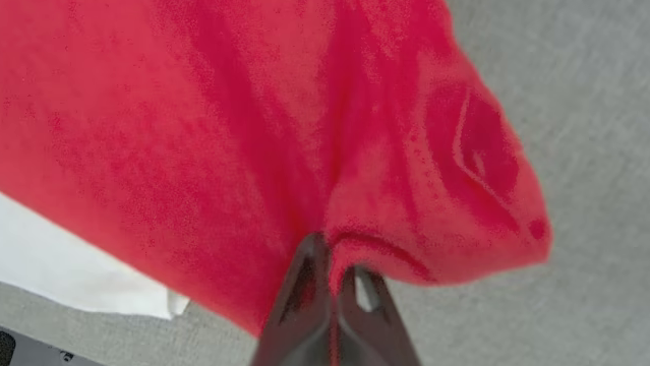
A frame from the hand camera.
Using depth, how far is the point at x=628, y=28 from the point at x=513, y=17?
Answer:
~34 mm
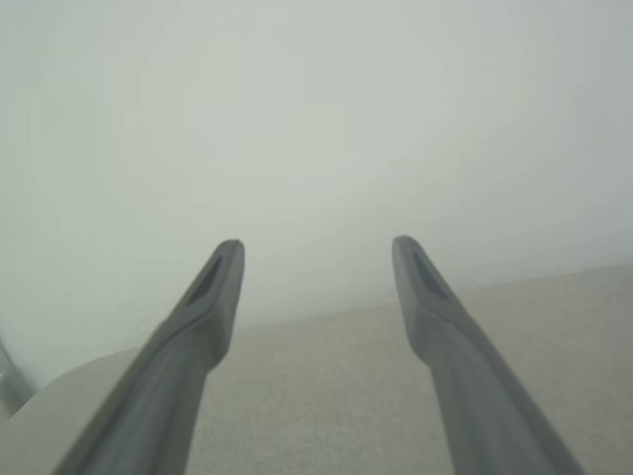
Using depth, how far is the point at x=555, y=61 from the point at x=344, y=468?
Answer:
~619 mm
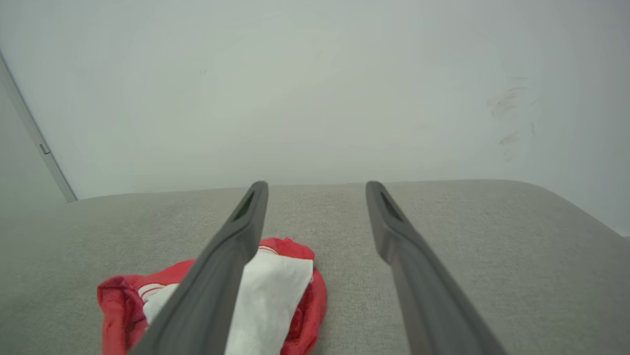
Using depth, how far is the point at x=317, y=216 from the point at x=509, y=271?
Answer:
~247 mm
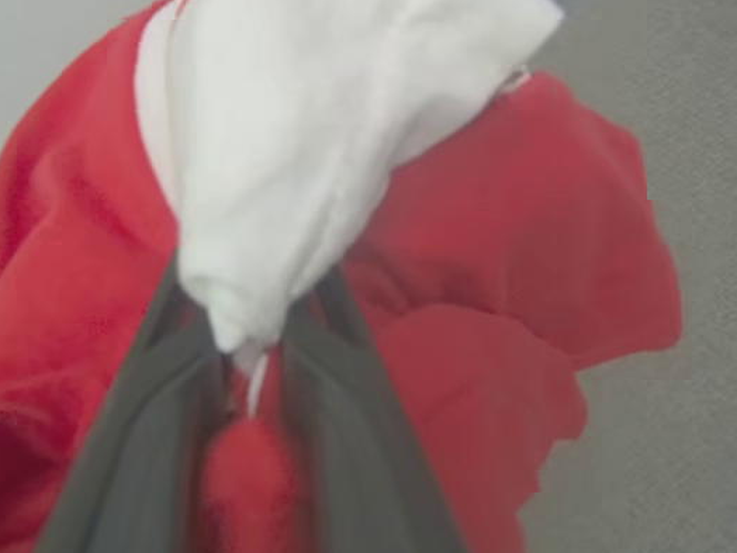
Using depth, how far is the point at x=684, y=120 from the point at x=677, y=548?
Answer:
~244 mm
